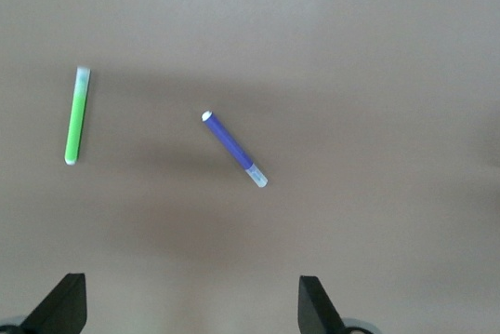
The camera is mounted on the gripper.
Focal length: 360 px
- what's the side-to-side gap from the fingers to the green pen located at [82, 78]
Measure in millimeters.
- Best guess: 162 millimeters left.
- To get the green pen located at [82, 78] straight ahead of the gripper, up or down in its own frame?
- For pointing at the green pen located at [82, 78], the required vertical shift in the gripper frame is up.
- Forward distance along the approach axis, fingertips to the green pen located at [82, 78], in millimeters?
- The green pen located at [82, 78] is 305 millimeters ahead.
